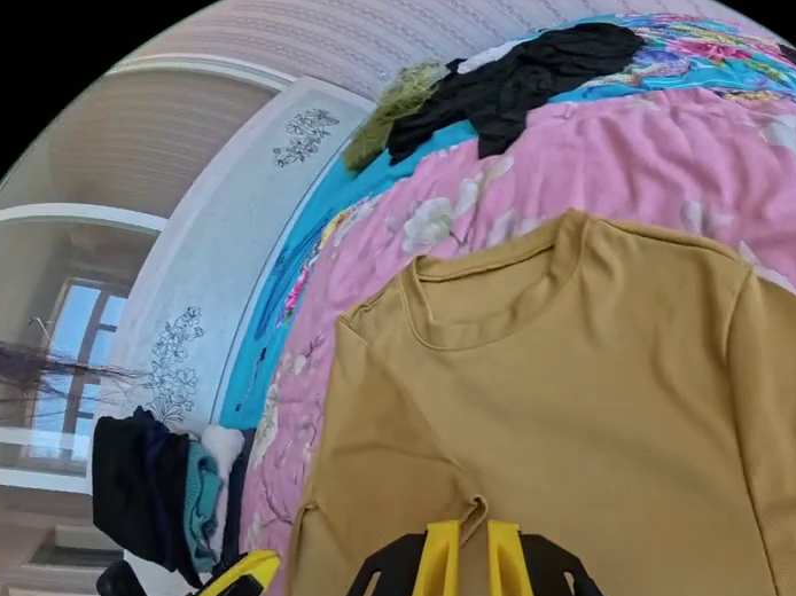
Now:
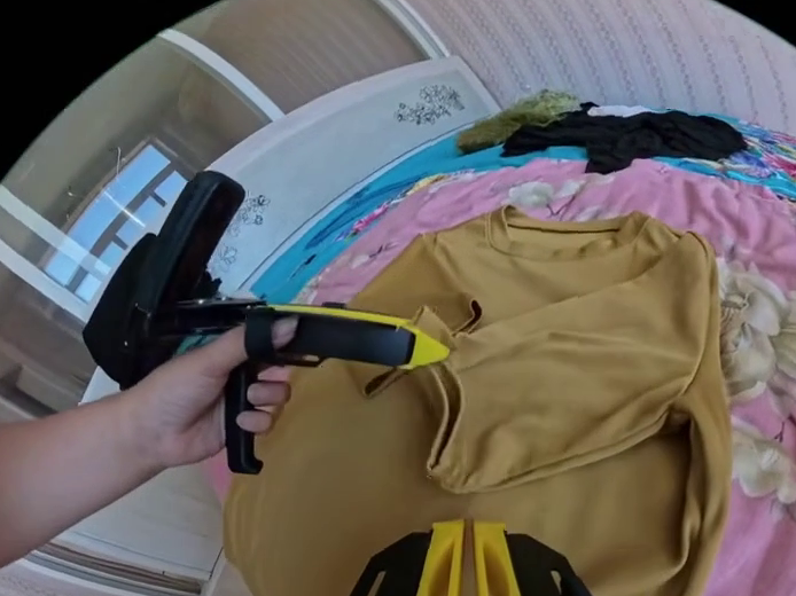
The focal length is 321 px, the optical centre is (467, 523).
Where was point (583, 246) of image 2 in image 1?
[513, 303]
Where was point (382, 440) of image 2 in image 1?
out of view
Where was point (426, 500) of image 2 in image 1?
out of view
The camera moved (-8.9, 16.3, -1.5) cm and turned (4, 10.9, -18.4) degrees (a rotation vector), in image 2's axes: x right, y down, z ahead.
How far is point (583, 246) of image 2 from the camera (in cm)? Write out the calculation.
In image 1: (513, 303)
Lens distortion: too large to triangulate
Depth by eye ≈ 28.2 cm
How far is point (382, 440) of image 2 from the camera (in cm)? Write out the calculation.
In image 1: out of view, so can't triangulate
Depth by eye ≈ 28.6 cm
